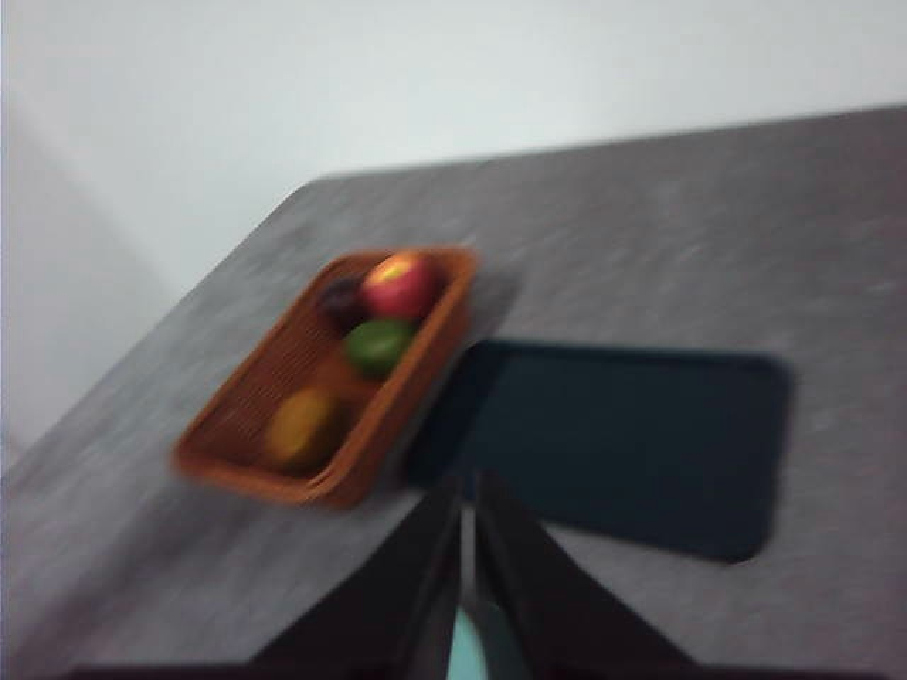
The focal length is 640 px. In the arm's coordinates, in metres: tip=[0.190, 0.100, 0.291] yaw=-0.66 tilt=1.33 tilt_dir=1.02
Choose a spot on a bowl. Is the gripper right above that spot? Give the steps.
Bowl: at (468, 656)
Going straight down, the gripper lands: below the image
Gap right in the image ≈ -0.094 m
Gap up in the image ≈ 0.094 m
Image right, in the arm's axes = (cos(yaw), sin(yaw)) = (cos(-0.66), sin(-0.66)) = (0.790, -0.613)
Image up, in the arm's axes = (-sin(yaw), cos(yaw)) = (0.613, 0.790)
Move = gap right × image right + gap up × image up = -0.094 × (0.790, -0.613) + 0.094 × (0.613, 0.790) = (-0.017, 0.132) m
Goal = tip + move = (0.190, 0.100) + (-0.017, 0.132) = (0.173, 0.232) m
Distance to move = √((-0.017)² + 0.132²) = 0.133 m
Lined up (within 0.02 m)? 0.133 ≥ 0.02, so no
